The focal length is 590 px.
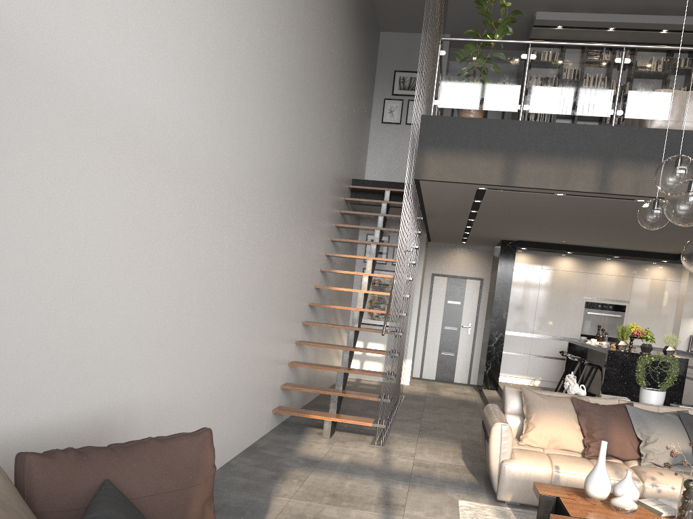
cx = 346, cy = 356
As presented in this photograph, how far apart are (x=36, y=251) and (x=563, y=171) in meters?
4.68

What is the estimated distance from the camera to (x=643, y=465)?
469cm

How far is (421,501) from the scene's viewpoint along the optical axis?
4.46m

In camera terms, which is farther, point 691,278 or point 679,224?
point 691,278

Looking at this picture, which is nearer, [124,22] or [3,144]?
[3,144]

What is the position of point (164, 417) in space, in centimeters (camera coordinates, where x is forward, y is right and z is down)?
(363, -112, 38)

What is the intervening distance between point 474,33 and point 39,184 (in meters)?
5.07

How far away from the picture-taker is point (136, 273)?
3.10m

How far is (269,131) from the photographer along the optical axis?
16.2ft

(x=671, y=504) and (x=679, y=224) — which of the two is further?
(x=671, y=504)

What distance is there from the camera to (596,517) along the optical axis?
3.41 m

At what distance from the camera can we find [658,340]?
32.5 ft

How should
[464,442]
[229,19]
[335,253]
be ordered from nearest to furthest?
[229,19]
[464,442]
[335,253]

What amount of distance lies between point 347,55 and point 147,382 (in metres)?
6.01

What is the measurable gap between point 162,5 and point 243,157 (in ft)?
4.69

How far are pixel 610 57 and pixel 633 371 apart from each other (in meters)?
3.47

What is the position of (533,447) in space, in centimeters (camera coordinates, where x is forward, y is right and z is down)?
(491, 155, 76)

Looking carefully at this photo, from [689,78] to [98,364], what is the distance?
5.53 meters

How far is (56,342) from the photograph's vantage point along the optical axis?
2522 millimetres

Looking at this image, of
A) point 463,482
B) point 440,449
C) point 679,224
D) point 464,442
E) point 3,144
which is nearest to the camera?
point 3,144

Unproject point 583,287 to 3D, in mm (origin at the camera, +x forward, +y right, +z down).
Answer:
(10002, 4005, -1154)

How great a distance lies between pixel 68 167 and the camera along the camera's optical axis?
2.46 meters

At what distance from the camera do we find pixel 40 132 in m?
2.27
